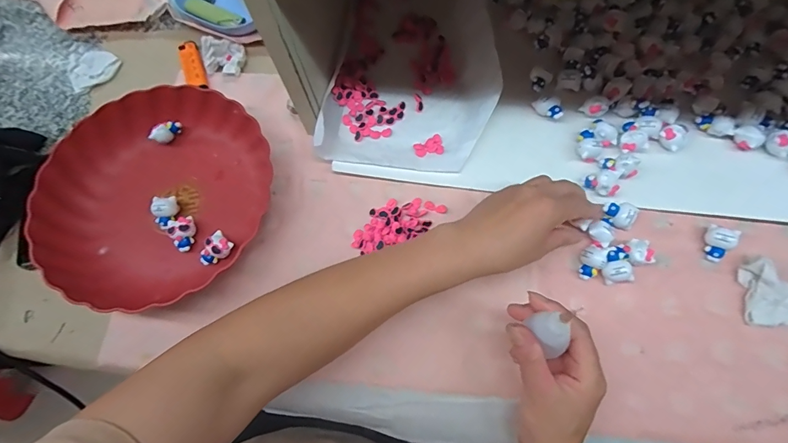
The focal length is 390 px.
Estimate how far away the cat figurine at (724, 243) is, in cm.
38.4
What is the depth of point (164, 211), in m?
0.417
